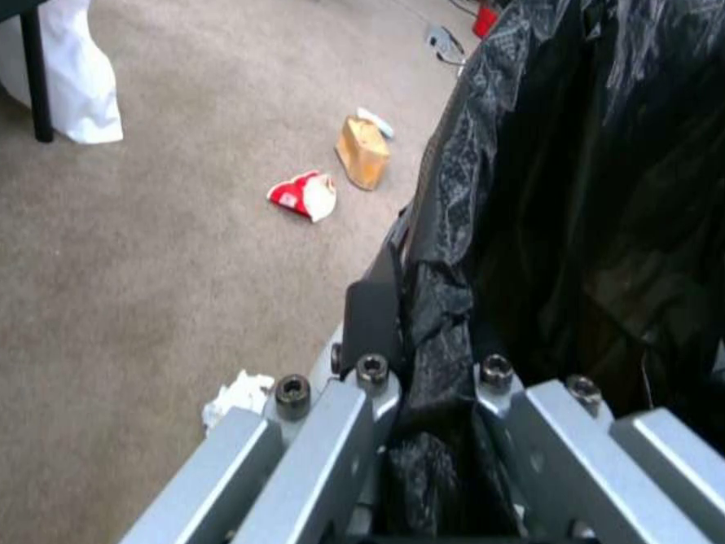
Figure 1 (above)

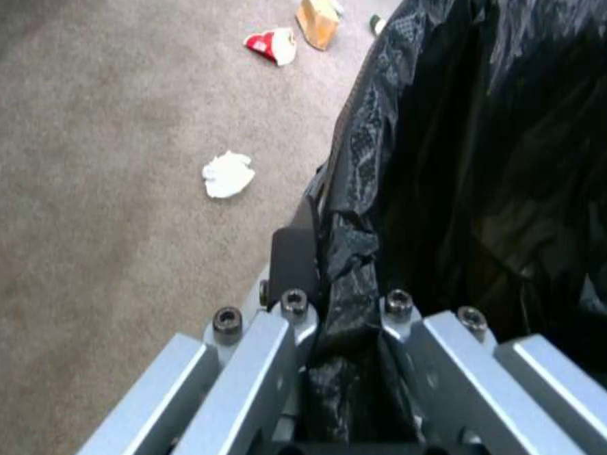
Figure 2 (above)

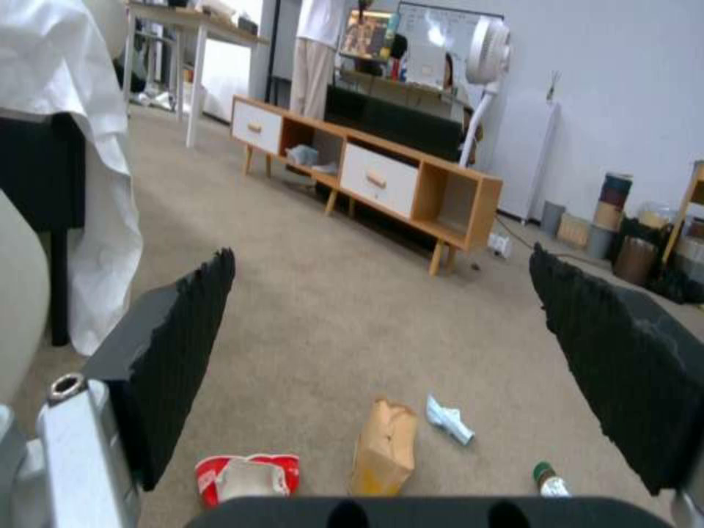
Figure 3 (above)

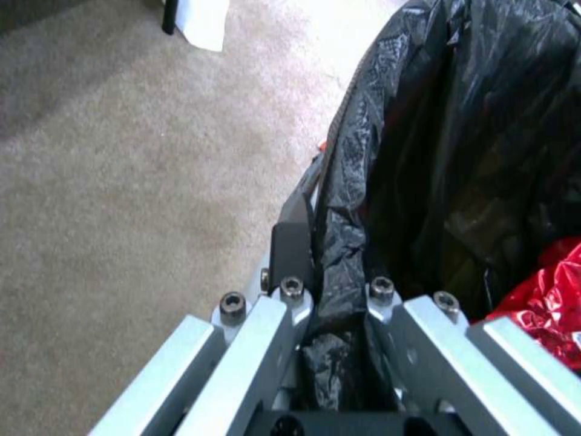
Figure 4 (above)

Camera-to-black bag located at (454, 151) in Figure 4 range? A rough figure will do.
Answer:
186 millimeters
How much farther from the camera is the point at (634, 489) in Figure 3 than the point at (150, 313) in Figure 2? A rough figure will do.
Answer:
319 millimeters
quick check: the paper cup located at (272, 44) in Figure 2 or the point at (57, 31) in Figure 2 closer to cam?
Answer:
The point at (57, 31) in Figure 2
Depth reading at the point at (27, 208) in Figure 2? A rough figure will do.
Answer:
495 millimeters
